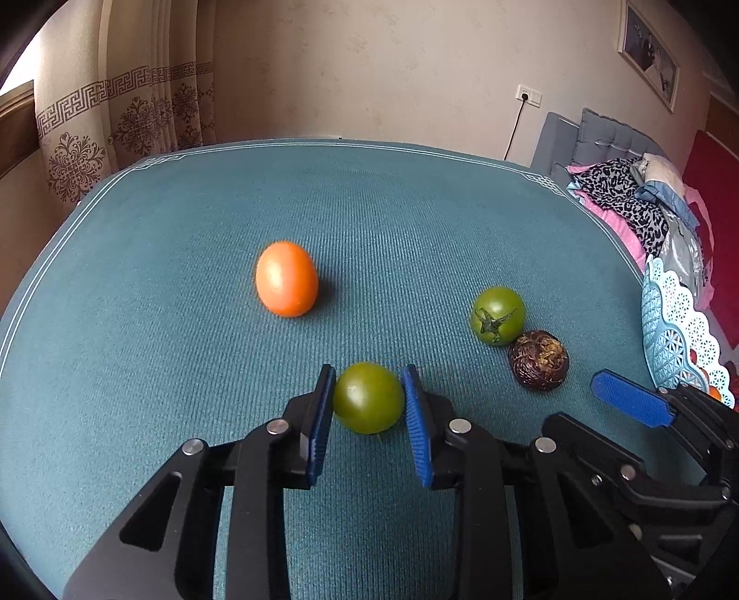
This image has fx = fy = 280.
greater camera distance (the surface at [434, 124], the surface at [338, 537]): The surface at [434, 124].
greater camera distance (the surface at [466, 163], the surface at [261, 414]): The surface at [466, 163].
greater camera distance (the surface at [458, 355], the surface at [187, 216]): The surface at [187, 216].
